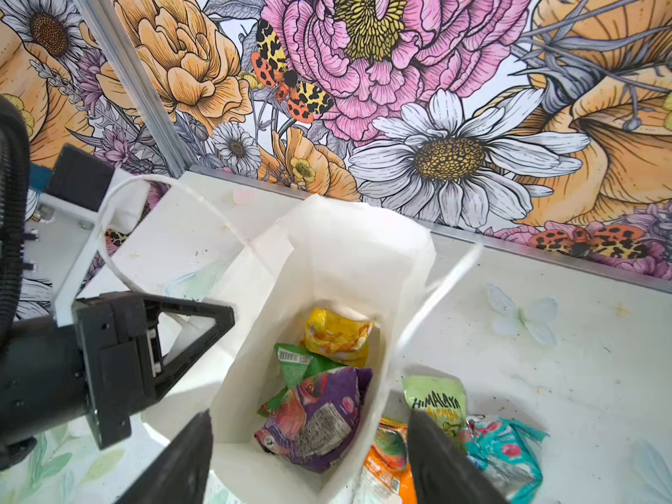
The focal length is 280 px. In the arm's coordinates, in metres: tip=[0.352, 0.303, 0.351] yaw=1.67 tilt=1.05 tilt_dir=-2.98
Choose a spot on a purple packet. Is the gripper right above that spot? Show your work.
Purple packet: at (307, 431)
Where the gripper would land: (333, 453)
Offset right in the picture ≈ -0.025 m
Offset up in the picture ≈ 0.019 m
Picture right, in the arm's axes = (cos(yaw), sin(yaw)) = (cos(1.67), sin(1.67)) = (-0.099, 0.995)
Picture up, in the arm's axes = (-sin(yaw), cos(yaw)) = (-0.995, -0.099)
Move = offset right × picture right + offset up × picture up = -0.025 × (-0.099, 0.995) + 0.019 × (-0.995, -0.099) = (-0.016, -0.027) m
Goal = tip + move = (0.352, 0.303) + (-0.016, -0.027) = (0.336, 0.276) m
Length of the move = √((-0.016)² + (-0.027)²) = 0.031 m
Lined up (within 0.02 m)? 0.031 ≥ 0.02, so no
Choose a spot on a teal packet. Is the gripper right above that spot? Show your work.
Teal packet: at (498, 439)
Where the gripper would land: (333, 453)
Offset right in the picture ≈ 0.191 m
Offset up in the picture ≈ 0.011 m
Picture right, in the arm's axes = (cos(yaw), sin(yaw)) = (cos(1.67), sin(1.67)) = (-0.099, 0.995)
Picture up, in the arm's axes = (-sin(yaw), cos(yaw)) = (-0.995, -0.099)
Move = offset right × picture right + offset up × picture up = 0.191 × (-0.099, 0.995) + 0.011 × (-0.995, -0.099) = (-0.030, 0.189) m
Goal = tip + move = (0.352, 0.303) + (-0.030, 0.189) = (0.322, 0.492) m
Length of the move = √((-0.030)² + 0.189²) = 0.191 m
Lined up (within 0.02 m)? 0.191 ≥ 0.02, so no
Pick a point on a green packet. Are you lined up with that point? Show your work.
Green packet: at (302, 364)
Where the gripper would land: (333, 453)
Offset right in the picture ≈ -0.036 m
Offset up in the picture ≈ 0.093 m
Picture right, in the arm's axes = (cos(yaw), sin(yaw)) = (cos(1.67), sin(1.67)) = (-0.099, 0.995)
Picture up, in the arm's axes = (-sin(yaw), cos(yaw)) = (-0.995, -0.099)
Move = offset right × picture right + offset up × picture up = -0.036 × (-0.099, 0.995) + 0.093 × (-0.995, -0.099) = (-0.089, -0.045) m
Goal = tip + move = (0.352, 0.303) + (-0.089, -0.045) = (0.263, 0.258) m
Length of the move = √((-0.089)² + (-0.045)²) = 0.100 m
Lined up (within 0.02 m)? 0.100 ≥ 0.02, so no
